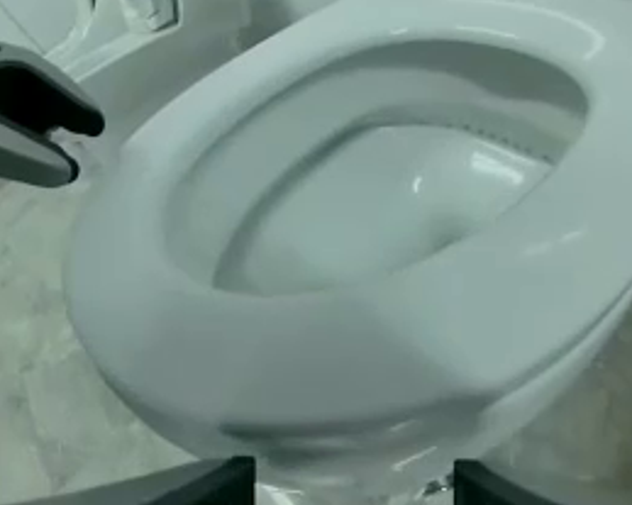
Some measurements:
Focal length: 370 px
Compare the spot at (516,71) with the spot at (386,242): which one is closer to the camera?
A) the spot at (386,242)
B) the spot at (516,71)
B
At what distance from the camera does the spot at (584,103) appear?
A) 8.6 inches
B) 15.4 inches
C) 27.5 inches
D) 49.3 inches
A
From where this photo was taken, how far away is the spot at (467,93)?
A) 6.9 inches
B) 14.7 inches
B
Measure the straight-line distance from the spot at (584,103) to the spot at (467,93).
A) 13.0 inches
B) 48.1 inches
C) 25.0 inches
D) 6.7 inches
D
